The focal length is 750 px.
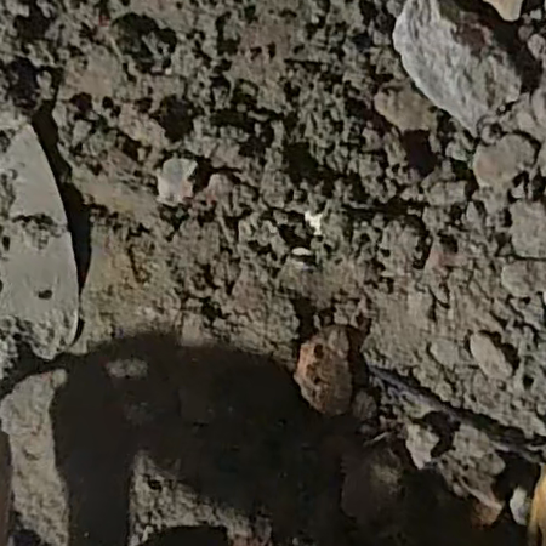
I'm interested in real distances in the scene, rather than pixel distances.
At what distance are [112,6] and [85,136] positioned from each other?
0.080 meters

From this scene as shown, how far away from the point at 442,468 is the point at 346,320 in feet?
0.380

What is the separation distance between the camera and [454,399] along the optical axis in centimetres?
48.2

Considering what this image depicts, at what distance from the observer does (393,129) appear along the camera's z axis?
1.488 feet

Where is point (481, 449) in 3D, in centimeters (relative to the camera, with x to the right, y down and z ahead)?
(13.5, 11.4, 48.4)

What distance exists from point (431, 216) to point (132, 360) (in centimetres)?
21.5

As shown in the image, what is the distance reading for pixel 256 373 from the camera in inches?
19.20

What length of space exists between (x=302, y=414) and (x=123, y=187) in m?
0.185

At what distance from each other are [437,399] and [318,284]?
10.8cm

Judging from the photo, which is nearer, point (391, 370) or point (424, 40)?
point (424, 40)

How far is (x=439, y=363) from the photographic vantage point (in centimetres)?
48.3

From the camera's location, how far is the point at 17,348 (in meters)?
0.495

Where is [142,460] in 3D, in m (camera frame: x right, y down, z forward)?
(-0.086, 0.124, 0.504)

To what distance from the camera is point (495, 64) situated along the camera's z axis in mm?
435

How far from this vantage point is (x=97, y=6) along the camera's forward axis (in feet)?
1.491

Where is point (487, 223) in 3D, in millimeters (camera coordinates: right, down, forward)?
(136, -31, 469)

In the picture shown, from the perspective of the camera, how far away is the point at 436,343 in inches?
19.02

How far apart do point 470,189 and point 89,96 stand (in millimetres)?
246

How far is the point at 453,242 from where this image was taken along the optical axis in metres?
0.471

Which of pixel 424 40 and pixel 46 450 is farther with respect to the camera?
pixel 46 450
